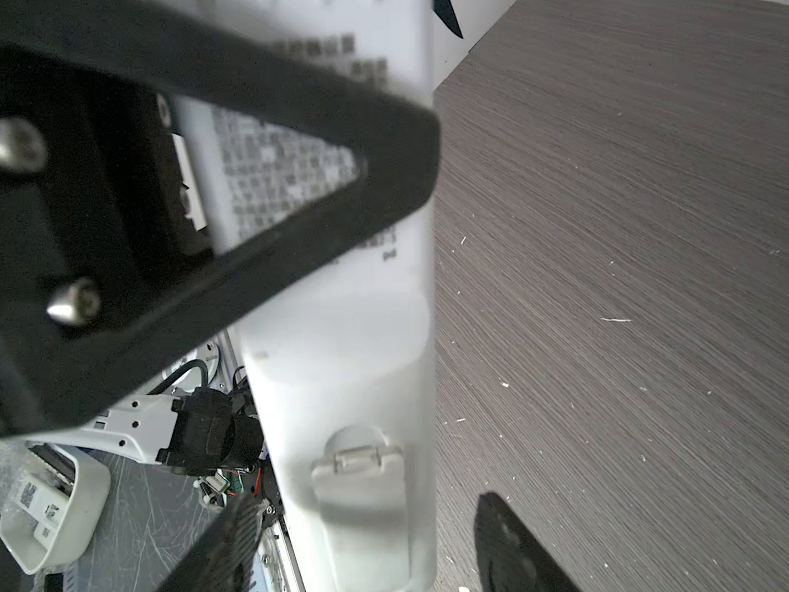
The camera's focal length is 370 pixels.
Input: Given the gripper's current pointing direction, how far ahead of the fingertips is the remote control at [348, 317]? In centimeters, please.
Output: About 1.2 centimeters.
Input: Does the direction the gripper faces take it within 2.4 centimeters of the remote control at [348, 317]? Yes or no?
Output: No.
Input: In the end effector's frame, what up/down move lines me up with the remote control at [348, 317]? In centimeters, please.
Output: Up by 4.6 centimeters.
